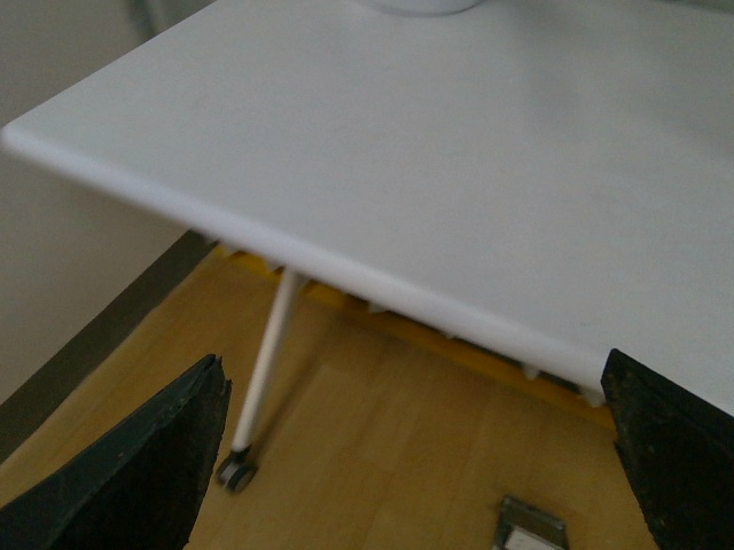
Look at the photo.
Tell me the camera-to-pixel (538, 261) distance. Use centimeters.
25.6
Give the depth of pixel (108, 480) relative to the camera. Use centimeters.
6.3
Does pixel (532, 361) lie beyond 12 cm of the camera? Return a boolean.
True
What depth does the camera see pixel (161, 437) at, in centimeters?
7.3
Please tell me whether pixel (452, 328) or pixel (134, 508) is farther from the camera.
pixel (452, 328)
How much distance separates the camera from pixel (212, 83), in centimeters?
37.0
